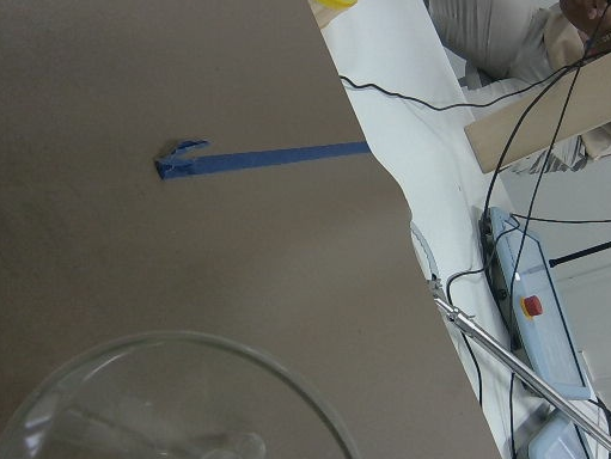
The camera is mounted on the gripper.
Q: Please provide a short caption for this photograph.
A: Brown work surface with blue tape
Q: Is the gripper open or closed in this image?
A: This cannot be determined, as no gripper fingers are clearly visible in the image.
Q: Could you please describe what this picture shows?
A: The picture shows a brown surface marked with a strip of blue tape, with a clear rounded object in the foreground and black cables, a metal rod and a light blue device with a red button off to the right.
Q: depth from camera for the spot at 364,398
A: 32.7 centimetres
